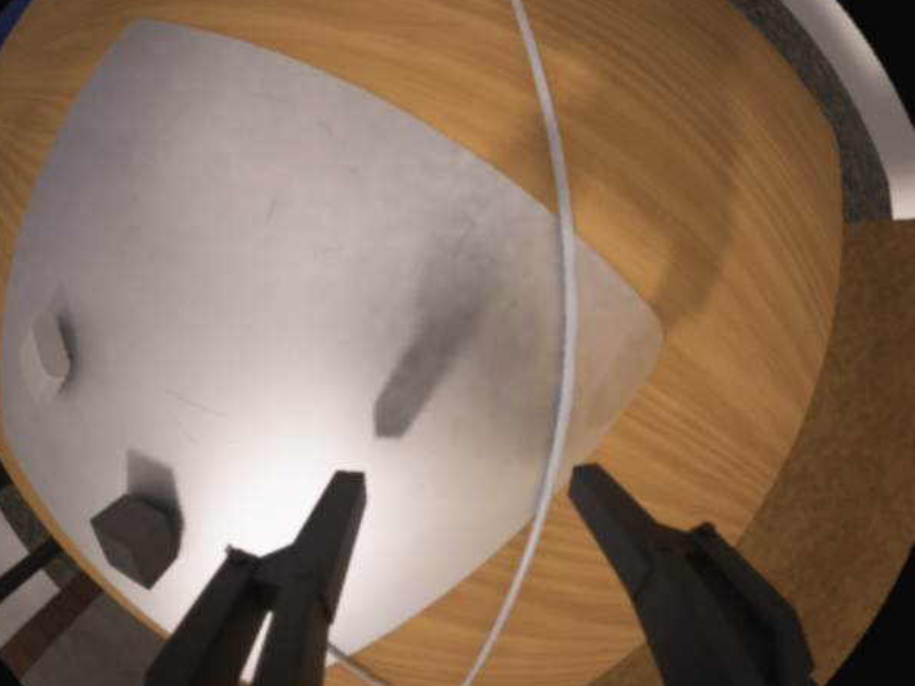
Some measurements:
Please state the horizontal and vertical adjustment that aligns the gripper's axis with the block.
Aligning the claw with the block in the gripper frame takes 15.4 cm left and 4.9 cm down.
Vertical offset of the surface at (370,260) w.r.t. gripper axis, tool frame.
Seen from the wrist camera, the surface at (370,260) sits off the gripper axis vertically, at 7.2 cm up.
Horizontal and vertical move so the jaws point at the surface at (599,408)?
In its own frame, the gripper should go toward the surface at (599,408) by 5.1 cm right and 1.9 cm up.
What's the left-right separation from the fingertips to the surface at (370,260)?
The left/right displacement of the surface at (370,260) relative to the tool tip is 3.3 cm left.
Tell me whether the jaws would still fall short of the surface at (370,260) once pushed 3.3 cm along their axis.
nope
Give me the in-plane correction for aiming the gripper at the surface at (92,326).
For the TCP to aim directly at the surface at (92,326), the required in-plane correction is 18.5 cm left and 5.2 cm up.
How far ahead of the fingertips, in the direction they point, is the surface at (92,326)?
The forward distance from the fingertips along the approach axis to the surface at (92,326) is 1.6 cm.
